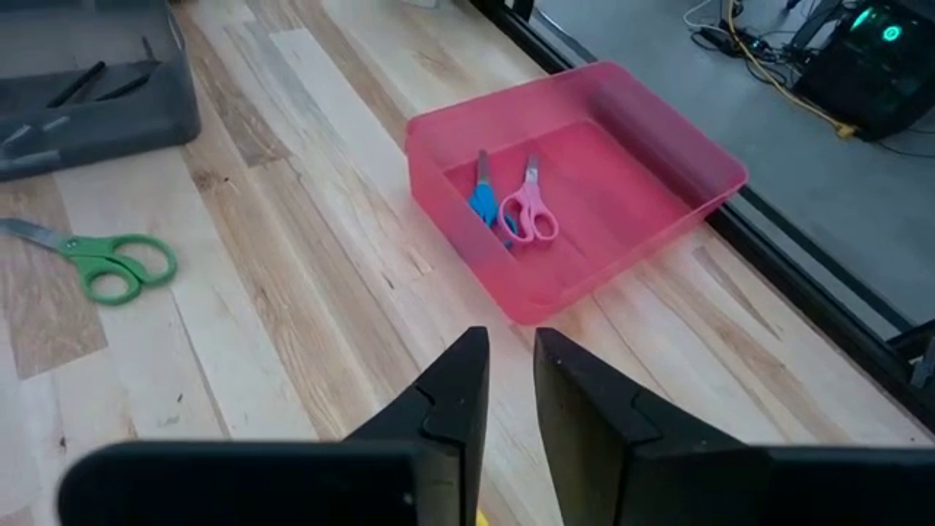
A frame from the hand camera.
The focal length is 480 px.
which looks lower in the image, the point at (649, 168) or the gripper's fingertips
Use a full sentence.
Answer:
In the image, the gripper's fingertips appear lower than the point at (649, 168).
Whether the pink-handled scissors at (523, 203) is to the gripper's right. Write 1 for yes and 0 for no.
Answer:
1
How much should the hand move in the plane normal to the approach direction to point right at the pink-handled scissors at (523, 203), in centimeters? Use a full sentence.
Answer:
It's 3.9 centimetres to the right and 4.2 centimetres down in the gripper's frame.
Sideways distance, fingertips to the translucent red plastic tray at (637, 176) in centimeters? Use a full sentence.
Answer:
Centering the tool tip on the translucent red plastic tray at (637, 176) calls for a sideways translation of 16.5 centimetres to the right.
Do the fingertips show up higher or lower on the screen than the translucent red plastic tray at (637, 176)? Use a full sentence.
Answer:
In the camera image, the fingertips appear lower than the translucent red plastic tray at (637, 176).
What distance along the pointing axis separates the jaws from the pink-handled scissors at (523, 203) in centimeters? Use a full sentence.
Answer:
Only counting the approach direction, the pink-handled scissors at (523, 203) are forward of the fingertip plane by 32.1 centimetres.
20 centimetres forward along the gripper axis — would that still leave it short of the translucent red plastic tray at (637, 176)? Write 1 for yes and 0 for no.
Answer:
1
